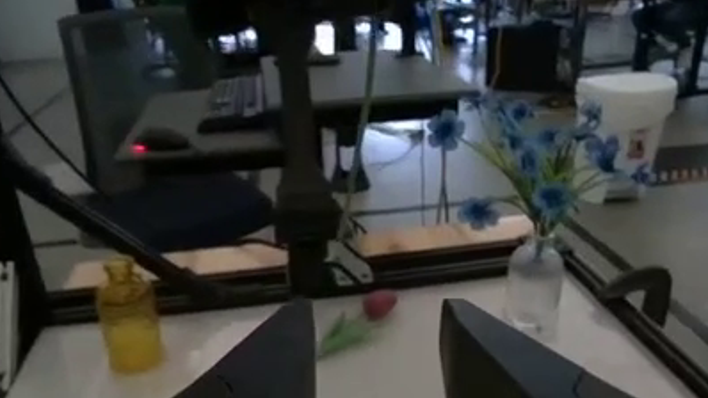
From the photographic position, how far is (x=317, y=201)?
0.73m

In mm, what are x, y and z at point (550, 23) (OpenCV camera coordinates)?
(1609, -1439, 4901)

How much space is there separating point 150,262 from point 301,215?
0.650 feet

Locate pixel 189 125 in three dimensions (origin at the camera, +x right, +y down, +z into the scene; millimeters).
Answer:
(-378, -169, 1317)

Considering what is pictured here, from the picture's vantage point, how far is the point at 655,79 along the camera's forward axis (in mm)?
2973

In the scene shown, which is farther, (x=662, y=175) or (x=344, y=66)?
(x=662, y=175)

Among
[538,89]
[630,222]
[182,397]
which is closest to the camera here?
[182,397]

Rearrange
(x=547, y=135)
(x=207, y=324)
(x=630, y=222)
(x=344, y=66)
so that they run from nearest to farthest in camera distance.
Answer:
(x=547, y=135) < (x=207, y=324) < (x=344, y=66) < (x=630, y=222)

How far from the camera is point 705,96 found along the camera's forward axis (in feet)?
15.87

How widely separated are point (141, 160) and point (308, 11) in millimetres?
911

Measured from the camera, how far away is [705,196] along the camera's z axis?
3.13 metres

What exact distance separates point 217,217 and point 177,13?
35.32 inches

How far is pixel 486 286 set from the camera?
797 mm

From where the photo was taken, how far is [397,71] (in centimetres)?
144.6

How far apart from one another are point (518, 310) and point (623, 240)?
2.26m

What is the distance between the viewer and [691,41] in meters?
4.63

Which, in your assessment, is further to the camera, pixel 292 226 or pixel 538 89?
pixel 538 89

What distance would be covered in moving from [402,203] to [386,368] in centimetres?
245.2

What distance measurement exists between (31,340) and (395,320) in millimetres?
459

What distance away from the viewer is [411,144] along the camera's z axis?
385.3cm

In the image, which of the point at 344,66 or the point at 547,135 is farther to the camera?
the point at 344,66

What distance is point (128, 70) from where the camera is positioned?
5.957ft

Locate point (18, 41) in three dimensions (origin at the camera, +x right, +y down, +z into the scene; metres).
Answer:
(-3.200, -1.502, 5.398)
